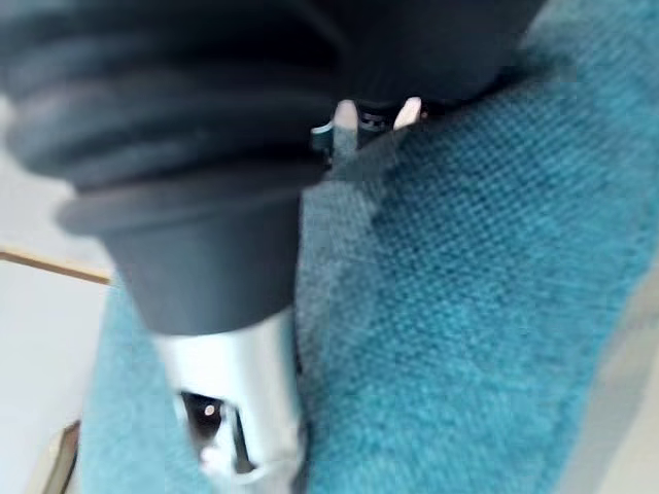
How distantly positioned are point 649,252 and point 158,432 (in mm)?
170

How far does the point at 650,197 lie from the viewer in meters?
0.10

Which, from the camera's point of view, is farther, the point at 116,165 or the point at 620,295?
the point at 620,295

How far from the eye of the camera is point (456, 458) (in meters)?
0.09

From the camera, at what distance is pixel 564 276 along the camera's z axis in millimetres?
91

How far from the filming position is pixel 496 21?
0.07 metres

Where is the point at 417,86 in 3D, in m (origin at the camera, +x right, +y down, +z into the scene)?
(0.024, -0.042, 0.076)

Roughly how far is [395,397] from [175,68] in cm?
8.5

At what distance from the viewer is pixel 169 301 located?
2.46 inches

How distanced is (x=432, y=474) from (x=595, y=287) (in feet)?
0.24

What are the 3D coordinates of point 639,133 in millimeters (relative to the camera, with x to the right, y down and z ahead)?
(95, -37, 90)

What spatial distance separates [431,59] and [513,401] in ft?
0.31

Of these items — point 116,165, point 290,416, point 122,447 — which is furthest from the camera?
point 122,447

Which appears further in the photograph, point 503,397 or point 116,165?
point 503,397

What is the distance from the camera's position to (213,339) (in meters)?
0.07

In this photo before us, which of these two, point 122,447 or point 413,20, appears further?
point 122,447

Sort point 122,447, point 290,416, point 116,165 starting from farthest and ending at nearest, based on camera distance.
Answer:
point 122,447
point 290,416
point 116,165

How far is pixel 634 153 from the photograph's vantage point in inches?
3.59

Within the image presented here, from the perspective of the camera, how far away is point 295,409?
0.08 meters

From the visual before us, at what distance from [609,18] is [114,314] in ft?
0.64

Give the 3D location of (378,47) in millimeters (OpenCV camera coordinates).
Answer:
(13, -46, 68)

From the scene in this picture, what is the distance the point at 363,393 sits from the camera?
8.3cm

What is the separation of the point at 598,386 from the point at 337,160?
0.11m
